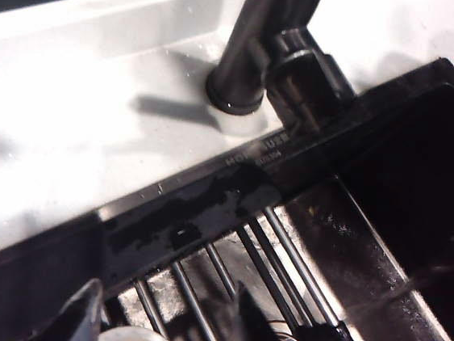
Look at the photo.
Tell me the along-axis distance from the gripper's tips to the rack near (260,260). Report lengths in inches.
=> 6.3 in
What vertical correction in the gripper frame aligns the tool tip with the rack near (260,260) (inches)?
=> down by 6.0 in
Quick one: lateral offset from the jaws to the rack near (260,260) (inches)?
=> right by 2.2 in
